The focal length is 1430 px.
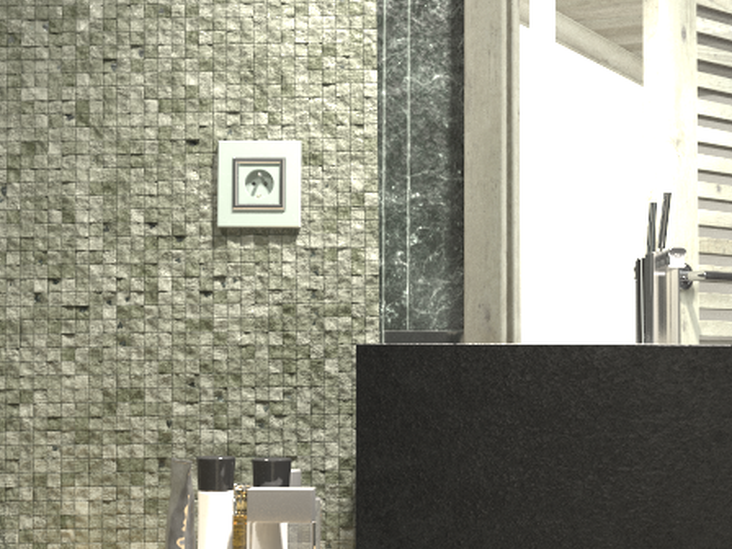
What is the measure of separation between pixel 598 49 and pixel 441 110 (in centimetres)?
25

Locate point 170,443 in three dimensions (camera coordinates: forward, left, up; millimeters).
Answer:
(2118, 286, -249)

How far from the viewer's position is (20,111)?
2161 millimetres

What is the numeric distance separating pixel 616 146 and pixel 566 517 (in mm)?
752

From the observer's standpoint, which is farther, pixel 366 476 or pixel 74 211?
pixel 74 211

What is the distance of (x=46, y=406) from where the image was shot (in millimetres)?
2133

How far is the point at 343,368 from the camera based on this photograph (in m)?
2.11

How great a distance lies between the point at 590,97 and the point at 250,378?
25.5 inches

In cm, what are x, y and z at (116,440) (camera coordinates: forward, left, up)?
(212, 36, -24)

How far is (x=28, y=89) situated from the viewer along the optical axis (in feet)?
7.09

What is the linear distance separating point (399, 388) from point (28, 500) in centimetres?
86

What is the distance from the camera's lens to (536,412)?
4.85 feet

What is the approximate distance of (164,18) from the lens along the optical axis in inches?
84.8

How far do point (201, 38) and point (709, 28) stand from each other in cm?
75

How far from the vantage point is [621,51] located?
207cm

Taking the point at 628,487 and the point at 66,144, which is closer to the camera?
the point at 628,487

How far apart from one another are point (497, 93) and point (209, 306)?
53 centimetres

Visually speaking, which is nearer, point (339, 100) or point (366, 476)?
point (366, 476)

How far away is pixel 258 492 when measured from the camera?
1.83 m

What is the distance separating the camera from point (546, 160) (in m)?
2.06

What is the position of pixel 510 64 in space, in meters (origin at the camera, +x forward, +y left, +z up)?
(2.07, -0.21, 0.31)
